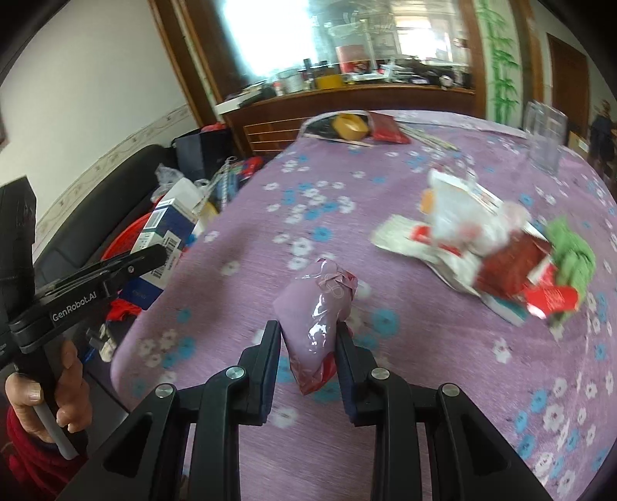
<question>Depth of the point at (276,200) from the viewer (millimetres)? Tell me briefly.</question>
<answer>From the viewpoint of this photo, the point at (276,200) is 363 millimetres away.</answer>
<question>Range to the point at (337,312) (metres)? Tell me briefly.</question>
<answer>The distance from the camera to the point at (337,312) is 0.115 metres.</answer>
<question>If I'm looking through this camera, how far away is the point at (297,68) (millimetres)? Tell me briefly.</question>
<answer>In camera coordinates, the point at (297,68) has a depth of 803 millimetres.</answer>
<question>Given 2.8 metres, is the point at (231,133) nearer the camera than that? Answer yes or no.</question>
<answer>Yes.</answer>
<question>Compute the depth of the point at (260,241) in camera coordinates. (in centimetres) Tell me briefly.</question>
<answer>Relative to the camera, the point at (260,241) sits at a depth of 30.4 centimetres.</answer>
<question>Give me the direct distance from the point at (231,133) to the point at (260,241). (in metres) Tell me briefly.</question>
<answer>The distance from the point at (231,133) to the point at (260,241) is 1.147 metres.</answer>
